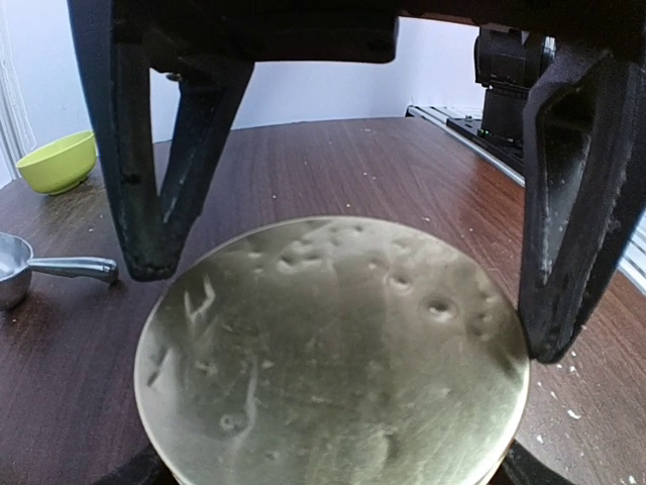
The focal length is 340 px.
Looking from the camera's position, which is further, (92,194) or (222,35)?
(92,194)

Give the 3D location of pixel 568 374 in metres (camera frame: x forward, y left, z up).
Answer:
(0.121, -0.107, -0.055)

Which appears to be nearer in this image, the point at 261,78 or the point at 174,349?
the point at 174,349

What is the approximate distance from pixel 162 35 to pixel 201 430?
8.6 cm

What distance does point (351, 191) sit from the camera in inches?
10.59

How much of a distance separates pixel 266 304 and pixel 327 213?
0.173 metres

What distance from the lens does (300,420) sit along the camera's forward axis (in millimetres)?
50

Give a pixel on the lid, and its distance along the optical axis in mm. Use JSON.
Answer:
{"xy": [333, 354], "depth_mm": 61}

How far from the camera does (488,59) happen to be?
0.946ft

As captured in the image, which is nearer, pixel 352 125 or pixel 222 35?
pixel 222 35

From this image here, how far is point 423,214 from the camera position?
0.236 metres

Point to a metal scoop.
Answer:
[25,268]

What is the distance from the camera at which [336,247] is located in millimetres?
86

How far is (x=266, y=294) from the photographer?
74 millimetres

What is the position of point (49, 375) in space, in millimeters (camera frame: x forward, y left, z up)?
(123, 142, -62)

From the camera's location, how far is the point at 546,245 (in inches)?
2.47

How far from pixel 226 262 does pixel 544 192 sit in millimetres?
78

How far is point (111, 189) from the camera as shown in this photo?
0.063 meters

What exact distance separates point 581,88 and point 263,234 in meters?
0.086
